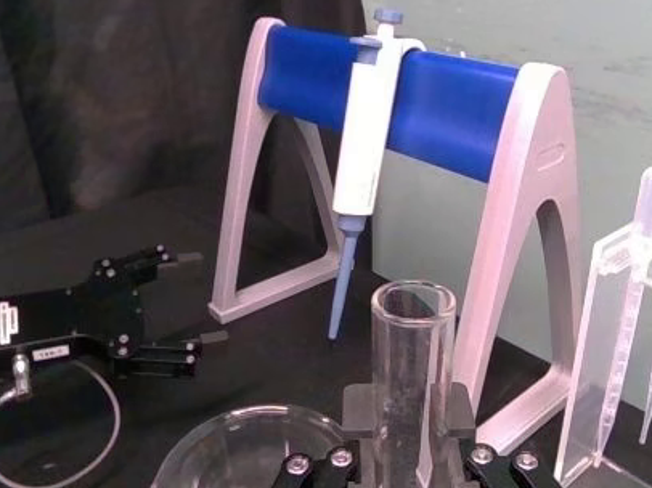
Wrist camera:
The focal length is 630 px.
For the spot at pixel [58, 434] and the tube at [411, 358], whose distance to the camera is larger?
the spot at pixel [58, 434]
